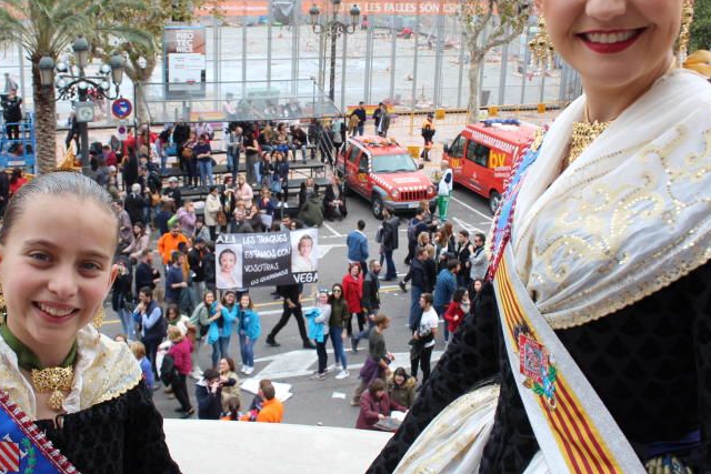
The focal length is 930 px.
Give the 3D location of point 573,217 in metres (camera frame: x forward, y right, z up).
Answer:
(1.64, 0.38, 0.04)

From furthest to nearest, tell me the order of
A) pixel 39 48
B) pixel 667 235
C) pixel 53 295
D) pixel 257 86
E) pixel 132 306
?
pixel 257 86, pixel 39 48, pixel 132 306, pixel 53 295, pixel 667 235

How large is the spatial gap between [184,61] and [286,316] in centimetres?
1212

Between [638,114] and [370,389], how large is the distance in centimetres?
709

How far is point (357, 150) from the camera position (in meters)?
19.7

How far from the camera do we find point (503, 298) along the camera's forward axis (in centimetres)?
184

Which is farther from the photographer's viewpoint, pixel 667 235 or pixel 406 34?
pixel 406 34

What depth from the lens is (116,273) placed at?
2.50m

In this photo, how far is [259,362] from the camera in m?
11.8

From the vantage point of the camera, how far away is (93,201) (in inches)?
87.9

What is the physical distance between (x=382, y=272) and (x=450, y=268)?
2.91 m

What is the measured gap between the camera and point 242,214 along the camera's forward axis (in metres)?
14.3

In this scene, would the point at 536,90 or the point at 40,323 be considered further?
the point at 536,90

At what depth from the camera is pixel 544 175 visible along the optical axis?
1902 mm

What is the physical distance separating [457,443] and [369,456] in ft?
3.18

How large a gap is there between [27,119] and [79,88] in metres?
4.84

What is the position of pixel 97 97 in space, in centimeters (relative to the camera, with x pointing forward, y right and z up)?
(1743, -488, 264)

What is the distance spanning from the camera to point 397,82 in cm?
3010

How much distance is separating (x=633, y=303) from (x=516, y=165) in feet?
2.12

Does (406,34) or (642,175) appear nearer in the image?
(642,175)

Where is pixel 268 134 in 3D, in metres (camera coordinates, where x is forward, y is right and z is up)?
(20.85, -1.96, 2.29)

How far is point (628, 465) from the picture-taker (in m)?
1.63

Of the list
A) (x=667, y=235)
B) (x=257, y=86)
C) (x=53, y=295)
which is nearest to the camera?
(x=667, y=235)
